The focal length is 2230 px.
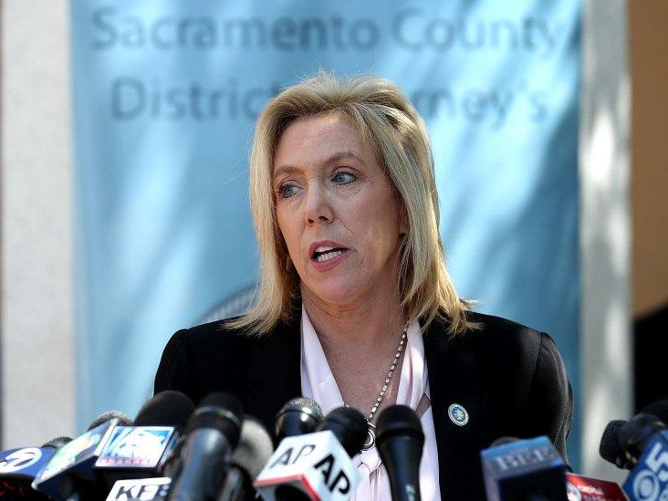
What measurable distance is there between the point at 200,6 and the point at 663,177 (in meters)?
5.78

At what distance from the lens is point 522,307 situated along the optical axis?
8.08 meters

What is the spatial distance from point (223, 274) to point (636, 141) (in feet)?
18.3

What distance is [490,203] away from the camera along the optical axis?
26.3 feet

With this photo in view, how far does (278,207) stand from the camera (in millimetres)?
6064

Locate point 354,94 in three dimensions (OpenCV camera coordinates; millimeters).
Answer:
(57, -435, 6223)

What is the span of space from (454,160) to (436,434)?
2.48m

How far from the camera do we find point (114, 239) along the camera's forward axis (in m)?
7.75

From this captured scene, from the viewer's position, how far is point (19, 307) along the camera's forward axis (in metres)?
8.72

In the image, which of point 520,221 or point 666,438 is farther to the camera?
point 520,221

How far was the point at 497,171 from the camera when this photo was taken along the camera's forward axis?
26.3ft

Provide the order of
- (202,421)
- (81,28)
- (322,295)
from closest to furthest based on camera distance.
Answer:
(202,421)
(322,295)
(81,28)

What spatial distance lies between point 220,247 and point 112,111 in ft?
2.02

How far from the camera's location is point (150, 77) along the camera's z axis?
773 cm

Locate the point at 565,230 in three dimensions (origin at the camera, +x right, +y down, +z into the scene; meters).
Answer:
(0.84, -0.07, 8.13)

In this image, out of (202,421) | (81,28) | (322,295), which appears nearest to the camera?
(202,421)

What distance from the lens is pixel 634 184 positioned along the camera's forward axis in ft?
42.9

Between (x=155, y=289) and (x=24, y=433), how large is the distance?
1.24 metres

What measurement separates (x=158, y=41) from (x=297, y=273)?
5.68ft

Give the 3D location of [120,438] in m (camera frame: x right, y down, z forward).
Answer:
(-0.39, 0.34, 4.05)

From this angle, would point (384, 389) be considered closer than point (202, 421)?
No

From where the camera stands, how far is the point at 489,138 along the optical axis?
314 inches

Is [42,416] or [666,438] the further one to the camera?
[42,416]
